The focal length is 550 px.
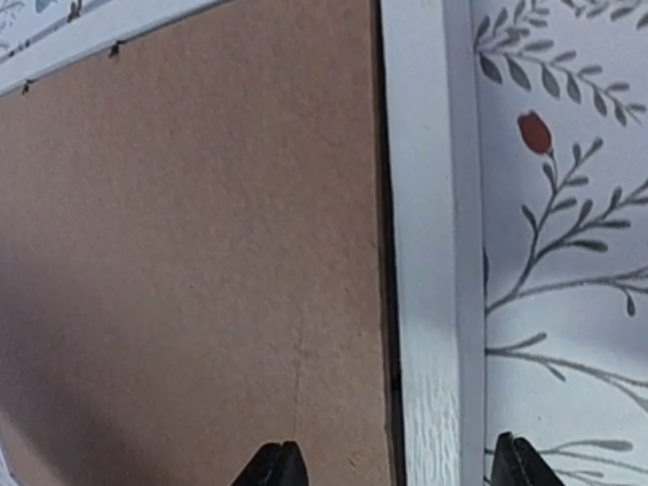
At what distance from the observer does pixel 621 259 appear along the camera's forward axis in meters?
0.102

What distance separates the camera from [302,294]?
144mm

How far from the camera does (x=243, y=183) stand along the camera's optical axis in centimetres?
15.1

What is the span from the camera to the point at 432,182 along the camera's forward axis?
113mm

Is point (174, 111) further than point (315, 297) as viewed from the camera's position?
Yes

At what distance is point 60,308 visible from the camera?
25.4 cm

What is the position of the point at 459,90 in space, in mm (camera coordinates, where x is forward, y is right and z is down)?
(109, 28, -32)

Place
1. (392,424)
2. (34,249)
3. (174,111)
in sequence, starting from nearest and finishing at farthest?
(392,424), (174,111), (34,249)

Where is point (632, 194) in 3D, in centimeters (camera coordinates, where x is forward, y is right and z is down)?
(9.8, 6.2, -0.9)

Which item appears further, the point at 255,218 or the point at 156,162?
the point at 156,162

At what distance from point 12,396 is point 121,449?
184 millimetres

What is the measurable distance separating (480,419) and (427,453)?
15mm

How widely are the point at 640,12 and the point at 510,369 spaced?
0.085 m

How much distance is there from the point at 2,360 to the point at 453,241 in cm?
37.4

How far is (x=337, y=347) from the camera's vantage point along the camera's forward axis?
138mm

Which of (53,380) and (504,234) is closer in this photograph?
(504,234)

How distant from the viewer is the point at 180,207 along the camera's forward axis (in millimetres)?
171

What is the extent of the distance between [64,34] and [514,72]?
0.199m

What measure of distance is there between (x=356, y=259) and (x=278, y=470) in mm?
55

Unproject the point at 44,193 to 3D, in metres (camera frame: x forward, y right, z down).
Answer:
(0.245, -0.138, -0.021)

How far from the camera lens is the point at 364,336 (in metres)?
0.132

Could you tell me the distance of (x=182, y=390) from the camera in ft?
0.625

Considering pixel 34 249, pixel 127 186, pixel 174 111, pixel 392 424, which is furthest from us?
pixel 34 249
